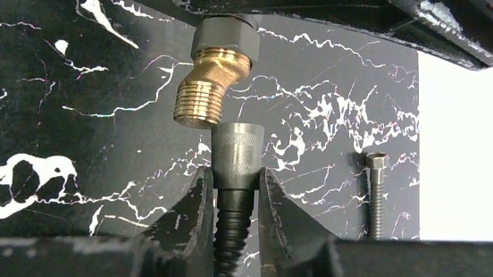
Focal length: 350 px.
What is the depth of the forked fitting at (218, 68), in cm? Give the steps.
Real size ≈ 5.0 cm
Edges: (201, 127), (235, 16)
Size in pixels = √((235 − 201)² + (127 − 16)²) = 116 px
Distance = focal length × real size / size in pixels = 350 × 5.0 / 116 = 15.1 cm
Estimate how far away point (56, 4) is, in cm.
15.8
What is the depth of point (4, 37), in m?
0.14
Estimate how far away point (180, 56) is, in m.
0.21
